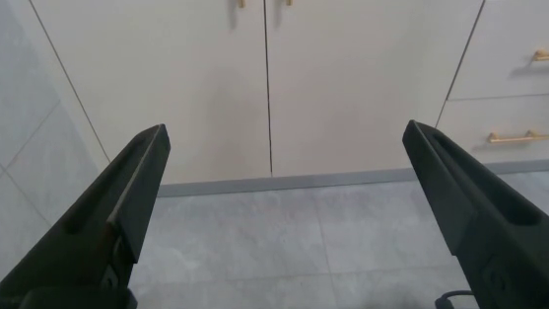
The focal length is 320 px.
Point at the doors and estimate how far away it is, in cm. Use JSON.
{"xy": [196, 75], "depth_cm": 61.6}
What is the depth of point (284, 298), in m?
0.720
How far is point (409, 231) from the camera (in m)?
0.834
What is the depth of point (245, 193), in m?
0.946
